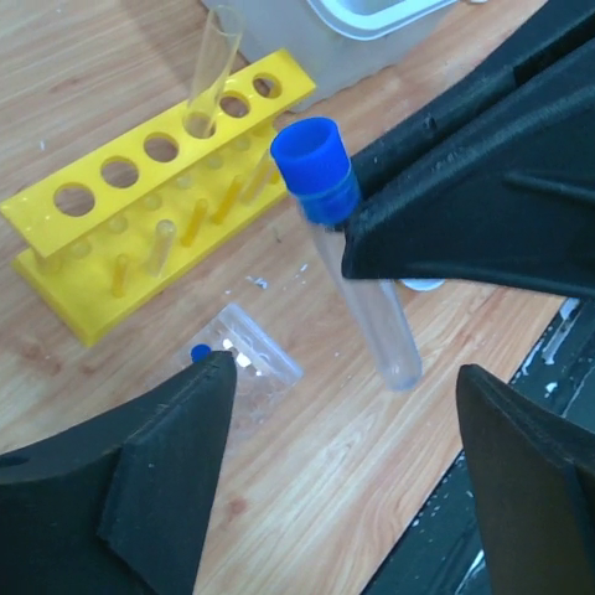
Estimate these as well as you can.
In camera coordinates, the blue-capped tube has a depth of 9 centimeters.
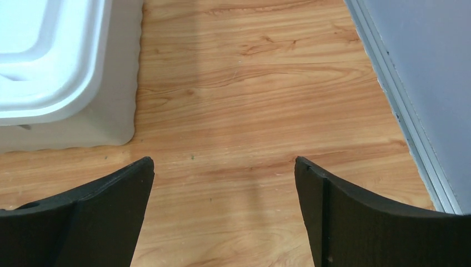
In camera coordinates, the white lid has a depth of 16 centimeters.
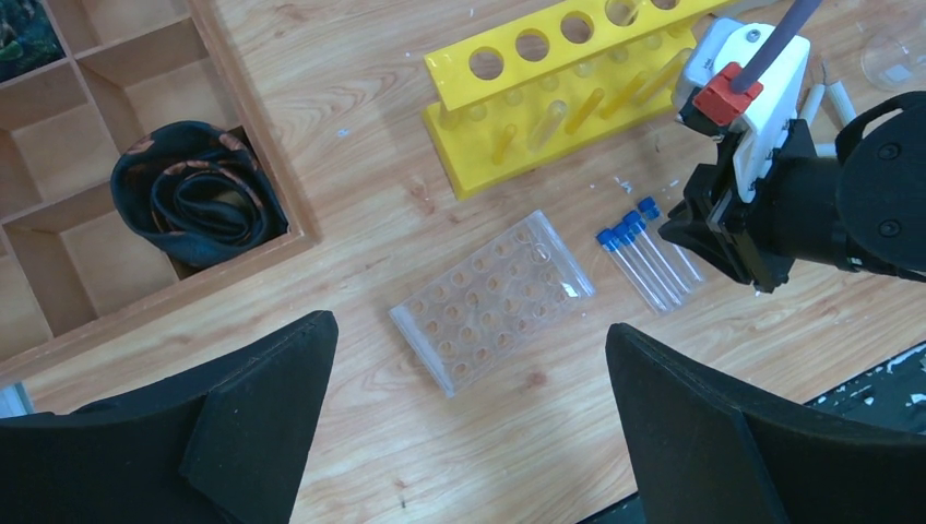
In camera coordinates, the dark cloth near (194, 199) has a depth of 31 centimeters.
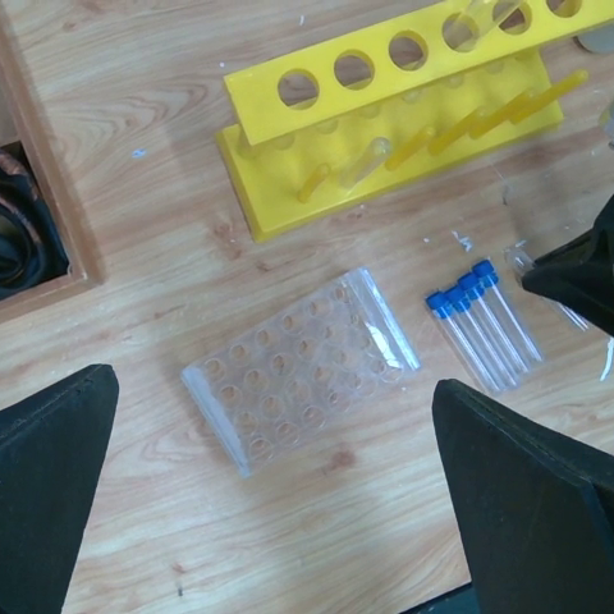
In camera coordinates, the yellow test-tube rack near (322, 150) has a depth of 36 centimeters.
